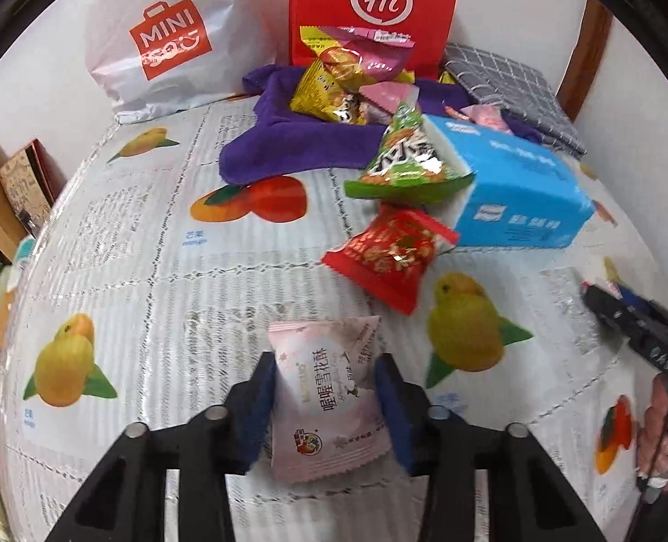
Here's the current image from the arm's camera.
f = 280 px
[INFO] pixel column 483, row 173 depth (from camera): 142 mm
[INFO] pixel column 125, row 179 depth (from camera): 197 mm
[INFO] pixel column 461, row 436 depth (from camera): 62 mm
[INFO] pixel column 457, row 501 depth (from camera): 41 mm
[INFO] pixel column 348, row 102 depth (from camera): 236 mm
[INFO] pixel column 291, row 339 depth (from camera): 112 mm
